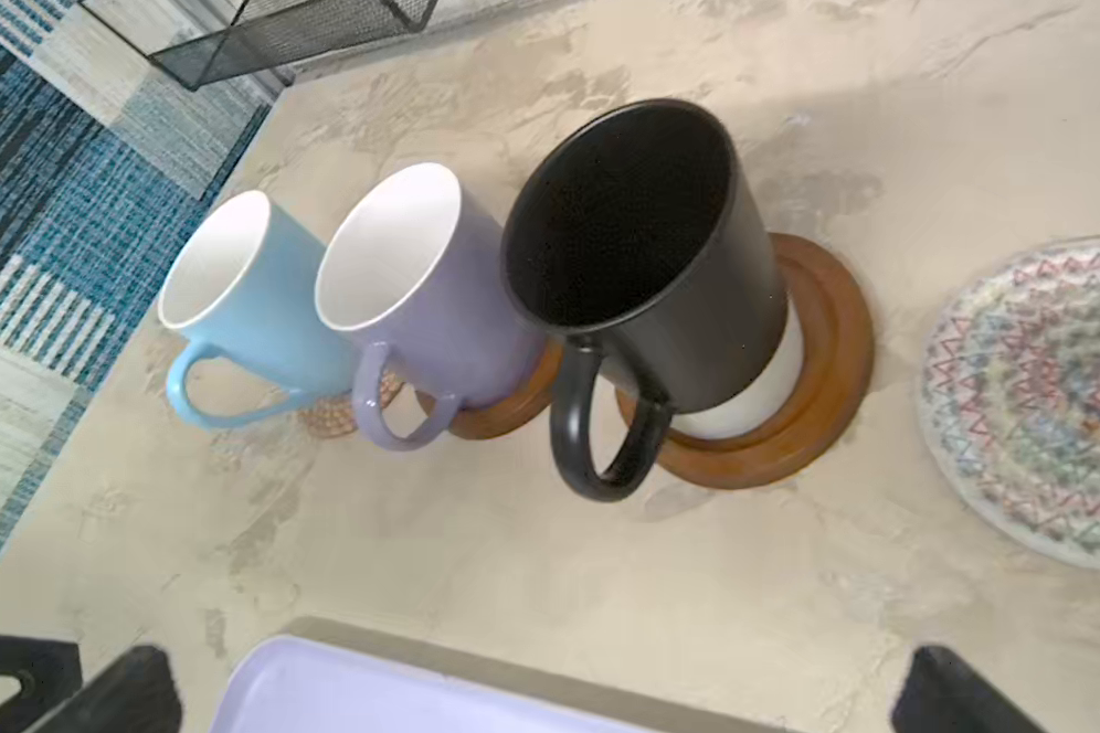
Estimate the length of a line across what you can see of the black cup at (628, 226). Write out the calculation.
Real size ≈ 10.5 cm
Opposite edges: (598, 117), (680, 411)
Size in pixels = sqrt((680 - 598)^2 + (411 - 117)^2) = 305 px
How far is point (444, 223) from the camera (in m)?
0.376
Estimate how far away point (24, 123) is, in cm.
68.5
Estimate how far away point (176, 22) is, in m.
0.790
